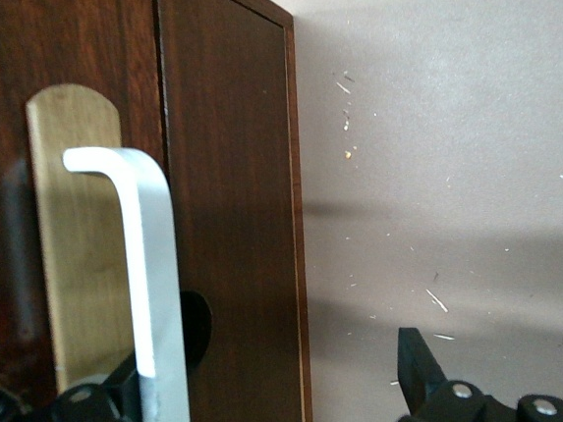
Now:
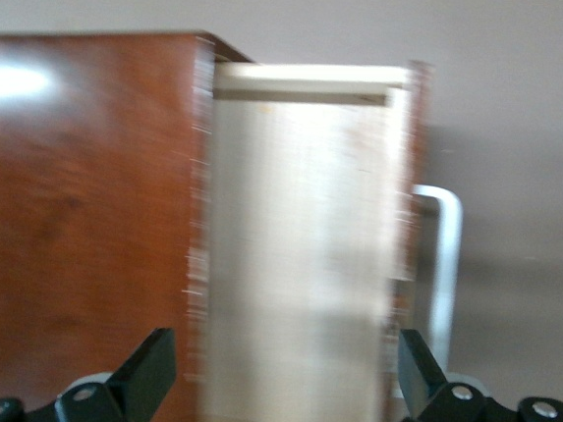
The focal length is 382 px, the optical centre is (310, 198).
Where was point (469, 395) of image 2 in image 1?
on the gripper
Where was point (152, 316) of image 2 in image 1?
out of view
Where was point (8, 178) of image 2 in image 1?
out of view
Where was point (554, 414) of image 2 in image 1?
on the gripper
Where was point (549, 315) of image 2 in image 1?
out of view
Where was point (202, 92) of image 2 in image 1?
out of view
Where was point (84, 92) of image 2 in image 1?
out of view
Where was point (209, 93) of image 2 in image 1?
out of view
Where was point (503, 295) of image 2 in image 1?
out of view
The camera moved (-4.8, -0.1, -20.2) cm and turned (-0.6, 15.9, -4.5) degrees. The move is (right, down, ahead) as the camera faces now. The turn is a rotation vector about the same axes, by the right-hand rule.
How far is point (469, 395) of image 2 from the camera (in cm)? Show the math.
In image 1: it moves with the camera, so can't triangulate
Depth ≈ 10.1 cm
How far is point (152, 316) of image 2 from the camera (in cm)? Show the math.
In image 1: out of view, so can't triangulate
Depth ≈ 26.6 cm
